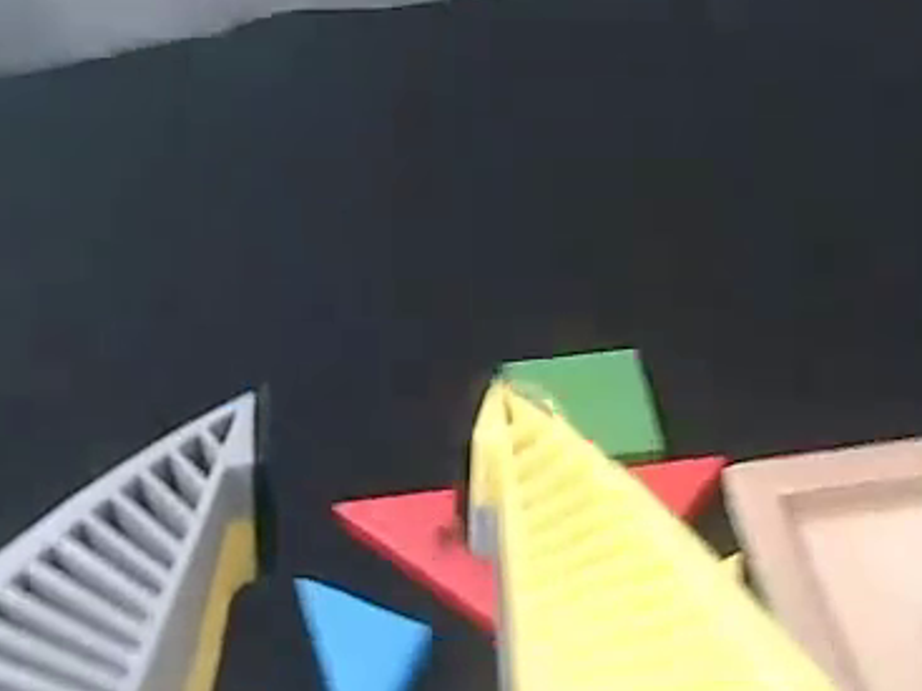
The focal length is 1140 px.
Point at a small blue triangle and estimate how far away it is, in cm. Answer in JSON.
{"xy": [355, 652], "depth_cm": 25.6}
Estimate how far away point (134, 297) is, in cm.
36.8
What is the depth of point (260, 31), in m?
0.479
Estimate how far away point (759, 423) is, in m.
0.287
